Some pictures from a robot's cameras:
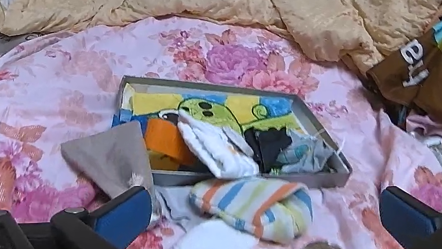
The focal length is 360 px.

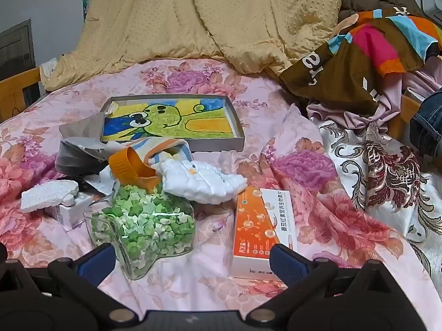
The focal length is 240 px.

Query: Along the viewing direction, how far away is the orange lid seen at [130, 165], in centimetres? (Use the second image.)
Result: about 34.1 centimeters
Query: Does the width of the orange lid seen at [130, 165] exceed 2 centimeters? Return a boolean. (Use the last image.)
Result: true
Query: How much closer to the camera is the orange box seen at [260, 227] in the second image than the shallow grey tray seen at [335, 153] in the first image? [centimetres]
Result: 24.5 centimeters
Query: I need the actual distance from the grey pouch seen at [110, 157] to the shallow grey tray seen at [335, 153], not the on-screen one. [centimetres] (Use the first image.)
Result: about 31.8 centimeters
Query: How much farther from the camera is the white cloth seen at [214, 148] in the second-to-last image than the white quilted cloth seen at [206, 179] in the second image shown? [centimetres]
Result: 10.6 centimeters
